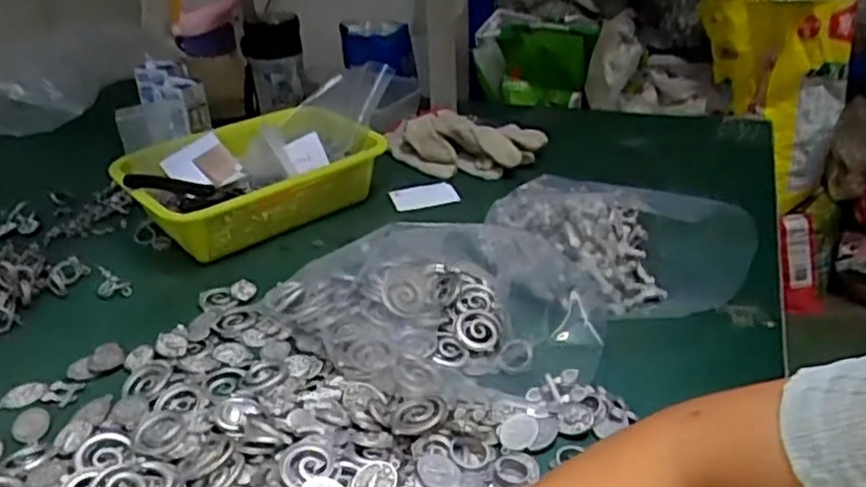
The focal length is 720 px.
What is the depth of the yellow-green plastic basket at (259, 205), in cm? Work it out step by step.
Edges: (148, 216), (378, 133)
True size ≈ 27.8 cm
Apparent size = √((378 − 148)² + (216 − 133)²) = 245 px
Distance = focal length × true size / apparent size = 720 × 27.8 / 245 = 81.7 cm
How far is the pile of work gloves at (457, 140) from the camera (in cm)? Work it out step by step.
Edges: (392, 131), (532, 162)
True size ≈ 19.0 cm
Apparent size = √((532 − 392)² + (162 − 131)²) = 143 px
Distance = focal length × true size / apparent size = 720 × 19.0 / 143 = 95.7 cm
